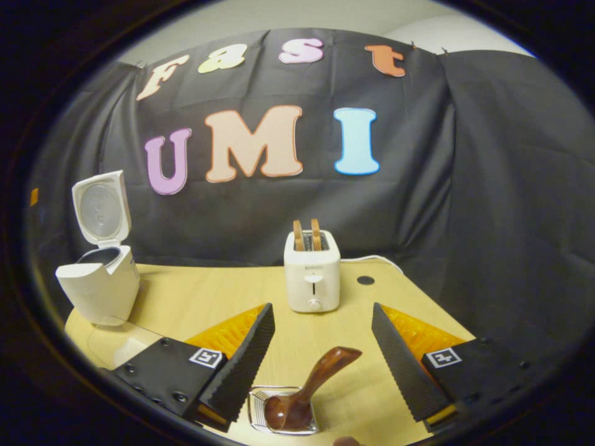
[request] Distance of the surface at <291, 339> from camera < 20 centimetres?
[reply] No.
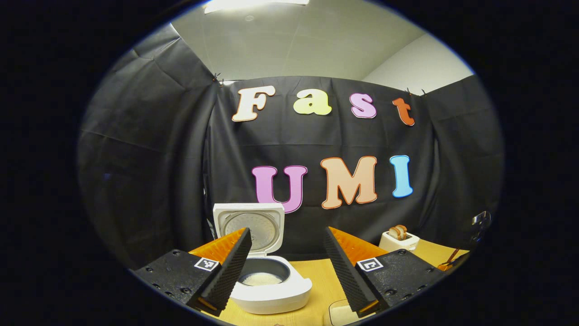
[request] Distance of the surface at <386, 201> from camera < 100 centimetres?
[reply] Yes.
